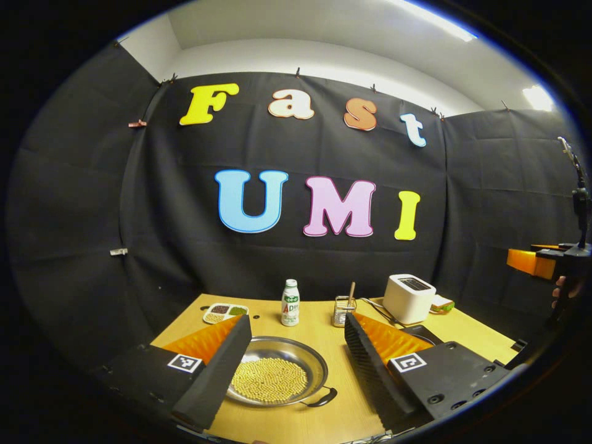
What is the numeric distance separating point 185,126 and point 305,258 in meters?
0.983

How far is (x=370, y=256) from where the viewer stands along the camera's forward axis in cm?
93.2

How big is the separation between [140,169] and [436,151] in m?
1.772

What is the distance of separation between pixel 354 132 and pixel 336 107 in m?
0.198

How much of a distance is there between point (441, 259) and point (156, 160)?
1.772m

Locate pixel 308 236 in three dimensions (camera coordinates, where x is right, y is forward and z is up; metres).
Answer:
(0.058, 0.903, -0.076)

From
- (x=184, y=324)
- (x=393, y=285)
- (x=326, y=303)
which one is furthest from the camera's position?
(x=326, y=303)

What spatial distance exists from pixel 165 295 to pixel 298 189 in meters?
0.888

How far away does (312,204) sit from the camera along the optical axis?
89.9cm

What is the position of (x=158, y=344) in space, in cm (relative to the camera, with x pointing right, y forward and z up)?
(-41.8, 37.2, -42.0)

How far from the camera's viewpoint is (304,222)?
2.942ft

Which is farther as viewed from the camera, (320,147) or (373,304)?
(320,147)

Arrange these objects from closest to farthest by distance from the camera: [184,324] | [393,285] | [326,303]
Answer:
1. [184,324]
2. [393,285]
3. [326,303]

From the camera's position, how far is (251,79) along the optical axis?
2.766ft

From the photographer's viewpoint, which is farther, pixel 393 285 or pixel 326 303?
pixel 326 303

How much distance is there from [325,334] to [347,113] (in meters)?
1.191

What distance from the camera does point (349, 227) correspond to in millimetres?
917

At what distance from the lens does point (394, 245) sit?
0.948m

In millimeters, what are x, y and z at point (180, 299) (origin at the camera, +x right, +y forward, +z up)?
(-568, 782, -431)

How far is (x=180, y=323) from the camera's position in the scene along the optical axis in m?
0.525

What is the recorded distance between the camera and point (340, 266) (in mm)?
913

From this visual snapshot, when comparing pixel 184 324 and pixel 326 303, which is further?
pixel 326 303

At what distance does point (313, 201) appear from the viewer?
0.901m
